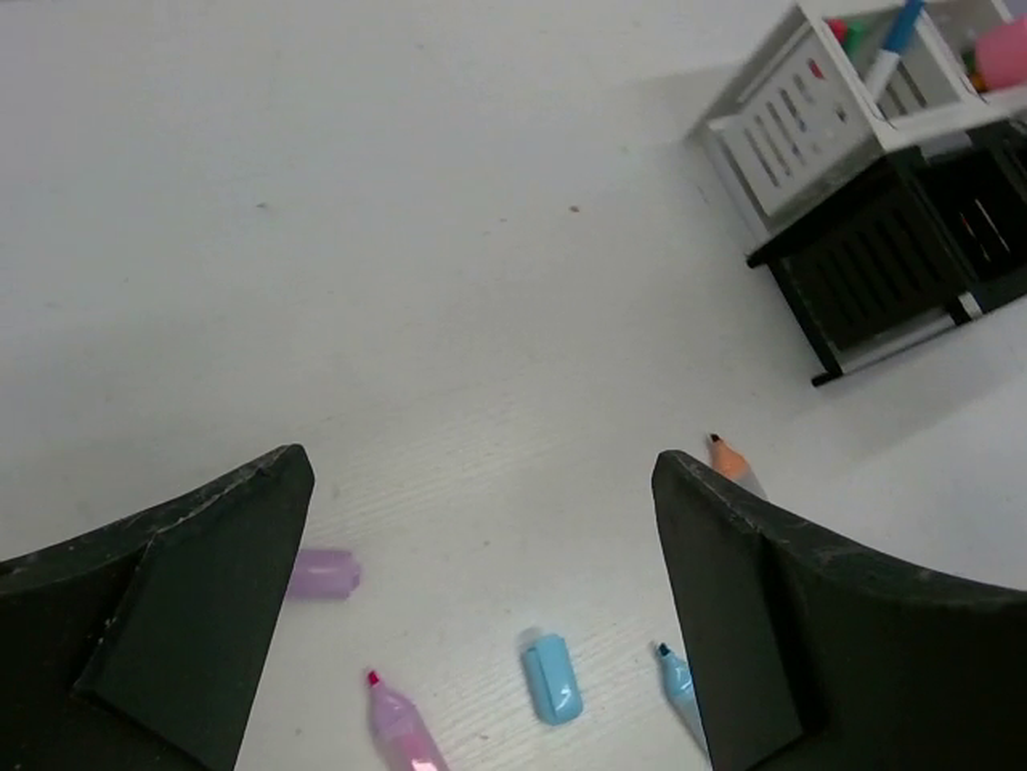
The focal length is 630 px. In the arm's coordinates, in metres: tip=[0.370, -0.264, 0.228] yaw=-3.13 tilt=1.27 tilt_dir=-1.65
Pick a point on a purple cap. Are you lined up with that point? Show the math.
Purple cap: at (326, 574)
Going straight down, the gripper lands at: (382, 558)
Offset right in the picture ≈ -0.029 m
Offset up in the picture ≈ -0.011 m
Picture right, in the arm's axes = (cos(yaw), sin(yaw)) = (cos(-3.13), sin(-3.13)) = (-1.000, -0.012)
Picture up, in the arm's axes = (-sin(yaw), cos(yaw)) = (0.012, -1.000)
Move = offset right × picture right + offset up × picture up = -0.029 × (-1.000, -0.012) + (-0.011) × (0.012, -1.000) = (0.029, 0.011) m
Goal = tip + move = (0.370, -0.264) + (0.029, 0.011) = (0.399, -0.253) m
Distance to move = √(0.029² + 0.011²) = 0.031 m
Lined up (within 0.02 m)? 0.031 ≥ 0.02, so no
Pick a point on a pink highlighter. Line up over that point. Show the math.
Pink highlighter: at (405, 739)
Going straight down, the gripper lands at: (382, 558)
Offset right in the picture ≈ 0.016 m
Offset up in the picture ≈ -0.087 m
Picture right, in the arm's axes = (cos(yaw), sin(yaw)) = (cos(-3.13), sin(-3.13)) = (-1.000, -0.012)
Picture up, in the arm's axes = (-sin(yaw), cos(yaw)) = (0.012, -1.000)
Move = offset right × picture right + offset up × picture up = 0.016 × (-1.000, -0.012) + (-0.087) × (0.012, -1.000) = (-0.017, 0.087) m
Goal = tip + move = (0.370, -0.264) + (-0.017, 0.087) = (0.353, -0.177) m
Distance to move = √((-0.017)² + 0.087²) = 0.089 m
Lined up before moving (within 0.02 m)? 0.089 ≥ 0.02, so no
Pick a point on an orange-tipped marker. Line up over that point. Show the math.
Orange-tipped marker: at (729, 458)
Going straight down, the gripper lands at: (382, 558)
Offset right in the picture ≈ 0.214 m
Offset up in the picture ≈ 0.069 m
Picture right, in the arm's axes = (cos(yaw), sin(yaw)) = (cos(-3.13), sin(-3.13)) = (-1.000, -0.012)
Picture up, in the arm's axes = (-sin(yaw), cos(yaw)) = (0.012, -1.000)
Move = offset right × picture right + offset up × picture up = 0.214 × (-1.000, -0.012) + 0.069 × (0.012, -1.000) = (-0.213, -0.072) m
Goal = tip + move = (0.370, -0.264) + (-0.213, -0.072) = (0.157, -0.336) m
Distance to move = √((-0.213)² + (-0.072)²) = 0.225 m
Lined up before moving (within 0.02 m)? 0.225 ≥ 0.02, so no
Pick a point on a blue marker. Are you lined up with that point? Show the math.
Blue marker: at (679, 689)
Going straight down, the gripper lands at: (382, 558)
Offset right in the picture ≈ 0.172 m
Offset up in the picture ≈ -0.068 m
Picture right, in the arm's axes = (cos(yaw), sin(yaw)) = (cos(-3.13), sin(-3.13)) = (-1.000, -0.012)
Picture up, in the arm's axes = (-sin(yaw), cos(yaw)) = (0.012, -1.000)
Move = offset right × picture right + offset up × picture up = 0.172 × (-1.000, -0.012) + (-0.068) × (0.012, -1.000) = (-0.173, 0.066) m
Goal = tip + move = (0.370, -0.264) + (-0.173, 0.066) = (0.197, -0.198) m
Distance to move = √((-0.173)² + 0.066²) = 0.185 m
Lined up (within 0.02 m)? 0.185 ≥ 0.02, so no
